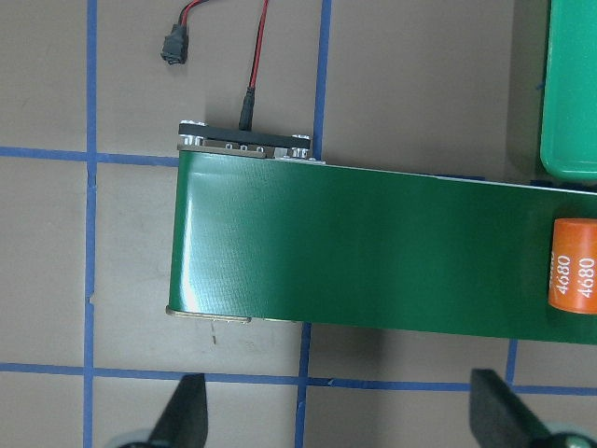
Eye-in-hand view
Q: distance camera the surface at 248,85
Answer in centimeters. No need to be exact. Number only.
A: 45
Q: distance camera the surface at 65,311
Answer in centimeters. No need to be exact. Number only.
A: 48
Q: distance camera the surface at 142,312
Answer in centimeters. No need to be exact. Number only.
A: 48
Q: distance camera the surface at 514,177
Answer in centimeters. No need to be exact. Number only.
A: 48
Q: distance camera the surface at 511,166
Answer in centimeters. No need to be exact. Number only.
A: 48
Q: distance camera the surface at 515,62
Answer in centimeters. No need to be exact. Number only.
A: 46
